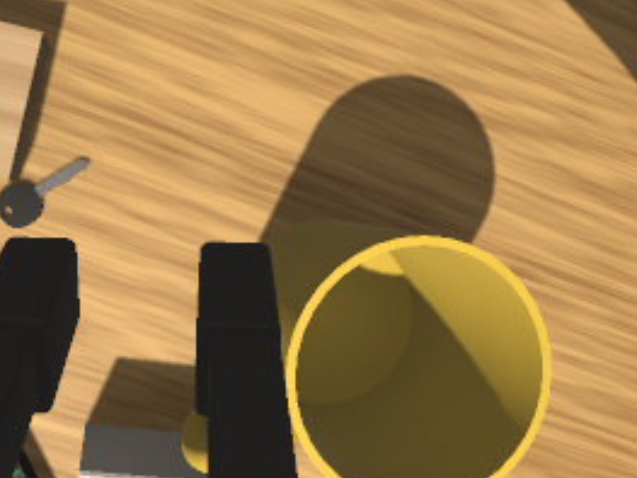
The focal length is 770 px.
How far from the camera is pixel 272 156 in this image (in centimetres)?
34.3

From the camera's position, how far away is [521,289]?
252 mm

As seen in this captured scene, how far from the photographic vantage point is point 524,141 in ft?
1.226

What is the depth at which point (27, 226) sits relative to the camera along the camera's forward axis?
31.8cm
